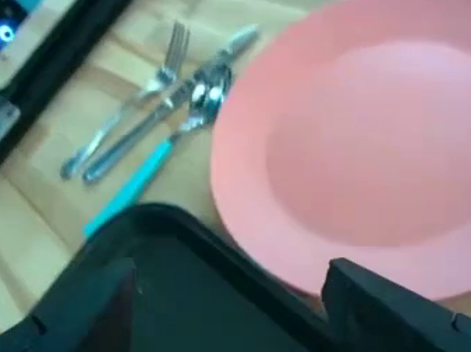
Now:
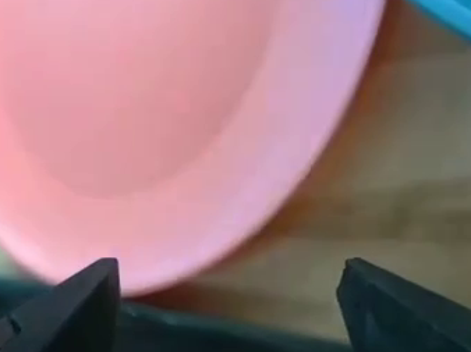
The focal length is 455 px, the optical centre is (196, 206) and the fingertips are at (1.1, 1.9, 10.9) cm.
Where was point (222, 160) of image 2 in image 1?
[400, 260]
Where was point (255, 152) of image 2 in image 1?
[425, 269]
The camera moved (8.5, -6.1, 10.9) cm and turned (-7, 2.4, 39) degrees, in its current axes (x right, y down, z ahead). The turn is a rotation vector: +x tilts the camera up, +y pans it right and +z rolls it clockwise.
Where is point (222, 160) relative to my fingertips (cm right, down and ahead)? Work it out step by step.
Same point in image 1: (400, 260)
Lens distortion: small
Without the rotation = (400, 260) rotated by (7, -2.4, -39) degrees = (351, 75)
Disparity in x = 351 - 222 = 129 px
Pixels from centre = 351 - 196 = 155 px
Depth = (focal length * move right - pixels from centre * move ahead) / disparity = (455 * 8.5 - 155 * 10.9) / 129 = (3867.5 - 1689.5) / 129 = 2178 / 129 = 16.9 cm
Right of the camera = (x - centre x) * depth / focal length = (222 - 196) * 16.9 / 455 = 1.0 cm
Down from the camera = (y - centre y) * depth / focal length = (160 - 206) * 16.9 / 455 = -1.7 cm
Offset = (right, down, depth) - fingertips = (1.0, -1.7, 16.9) - (1.1, 1.9, 10.9) = (-0.1, -3.6, 6.0) cm
Is that point where the fingertips would close? no
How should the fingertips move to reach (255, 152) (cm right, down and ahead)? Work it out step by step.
Same point in image 1: (425, 269)
Lens distortion: small
Without the rotation = (425, 269) rotated by (7, -2.4, -39) degrees = (376, 66)
Disparity in x = 376 - 255 = 121 px
Pixels from centre = 376 - 196 = 180 px
Depth = (focal length * move right - pixels from centre * move ahead) / disparity = (455 * 8.5 - 180 * 10.9) / 121 = (3867.5 - 1962) / 121 = 1905.5 / 121 = 15.7 cm
Right of the camera = (x - centre x) * depth / focal length = (255 - 196) * 15.7 / 455 = 2.0 cm
Down from the camera = (y - centre y) * depth / focal length = (152 - 206) * 15.7 / 455 = -1.9 cm
Offset = (right, down, depth) - fingertips = (2.0, -1.9, 15.7) - (1.1, 1.9, 10.9) = (0.9, -3.8, 4.8) cm
Is that point where the fingertips would close? no
